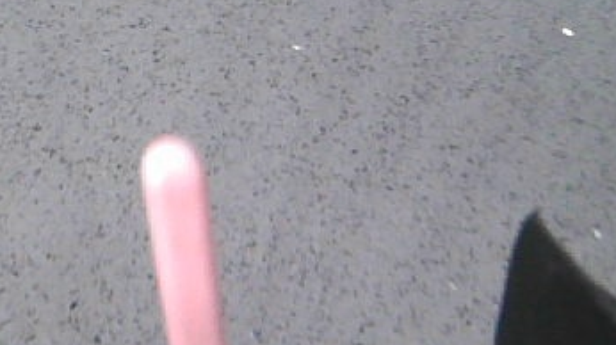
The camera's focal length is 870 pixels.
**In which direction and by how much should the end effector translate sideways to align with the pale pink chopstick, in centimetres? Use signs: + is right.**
-0.7

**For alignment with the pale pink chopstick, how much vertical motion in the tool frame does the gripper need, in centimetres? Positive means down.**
-0.7

